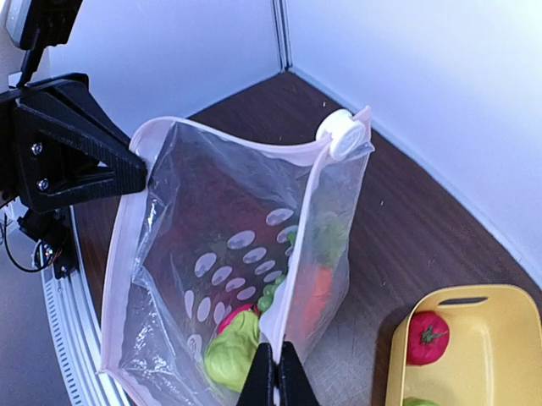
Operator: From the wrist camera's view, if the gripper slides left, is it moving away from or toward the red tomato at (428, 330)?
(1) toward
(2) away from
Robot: (2)
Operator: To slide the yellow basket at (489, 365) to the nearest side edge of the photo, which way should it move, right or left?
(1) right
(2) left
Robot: (1)
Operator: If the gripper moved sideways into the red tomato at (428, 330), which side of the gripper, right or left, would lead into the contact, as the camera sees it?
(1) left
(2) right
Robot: (2)
